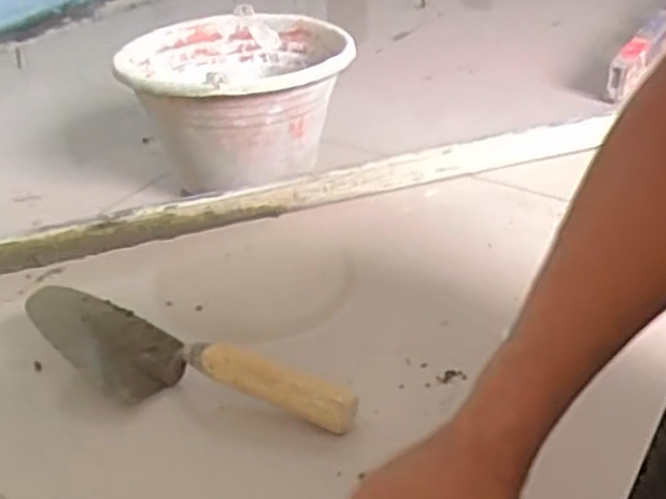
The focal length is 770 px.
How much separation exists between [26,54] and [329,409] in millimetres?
954

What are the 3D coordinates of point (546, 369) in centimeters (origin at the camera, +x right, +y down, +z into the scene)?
(10.2, 5.8, 37.8)

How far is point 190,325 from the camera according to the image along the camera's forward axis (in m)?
0.820

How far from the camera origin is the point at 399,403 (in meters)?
0.603

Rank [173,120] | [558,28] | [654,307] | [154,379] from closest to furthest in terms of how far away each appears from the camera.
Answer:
[654,307] → [154,379] → [173,120] → [558,28]

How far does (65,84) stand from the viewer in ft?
3.900

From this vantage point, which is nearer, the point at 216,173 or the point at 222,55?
the point at 216,173

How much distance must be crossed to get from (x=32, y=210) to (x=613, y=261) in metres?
0.673

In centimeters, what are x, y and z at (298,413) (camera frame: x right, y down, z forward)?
(-2.6, 12.2, 57.4)

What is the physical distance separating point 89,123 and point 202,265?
51.3 cm

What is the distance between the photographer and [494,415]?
1.241 feet

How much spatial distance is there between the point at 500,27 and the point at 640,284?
1166 mm

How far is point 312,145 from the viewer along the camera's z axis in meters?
0.836

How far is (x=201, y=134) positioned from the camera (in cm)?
77.0

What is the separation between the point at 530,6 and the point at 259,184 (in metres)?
0.971

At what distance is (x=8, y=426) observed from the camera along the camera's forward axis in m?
0.566

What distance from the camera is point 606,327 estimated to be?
37.6 centimetres

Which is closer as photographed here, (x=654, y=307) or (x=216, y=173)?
(x=654, y=307)

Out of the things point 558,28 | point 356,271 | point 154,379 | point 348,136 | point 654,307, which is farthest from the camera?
point 558,28

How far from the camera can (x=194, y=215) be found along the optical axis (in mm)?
790

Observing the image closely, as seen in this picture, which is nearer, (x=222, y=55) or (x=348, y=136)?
(x=222, y=55)

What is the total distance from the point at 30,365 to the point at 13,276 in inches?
5.79

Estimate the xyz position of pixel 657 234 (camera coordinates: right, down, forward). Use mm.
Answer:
(148, -7, 360)
